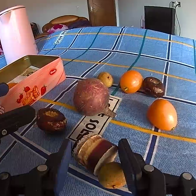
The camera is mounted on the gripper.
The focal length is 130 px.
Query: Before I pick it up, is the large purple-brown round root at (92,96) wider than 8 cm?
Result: no
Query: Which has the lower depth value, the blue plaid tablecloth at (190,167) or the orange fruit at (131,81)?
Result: The blue plaid tablecloth is in front.
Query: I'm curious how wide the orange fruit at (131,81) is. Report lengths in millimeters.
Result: Best guess: 35 mm.
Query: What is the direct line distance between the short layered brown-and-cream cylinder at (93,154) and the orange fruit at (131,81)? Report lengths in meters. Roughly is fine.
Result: approx 0.13 m
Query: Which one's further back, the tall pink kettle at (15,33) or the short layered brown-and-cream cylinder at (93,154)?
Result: The tall pink kettle, it's more distant.
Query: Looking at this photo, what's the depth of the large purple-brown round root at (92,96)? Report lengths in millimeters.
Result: Looks like 147 mm.
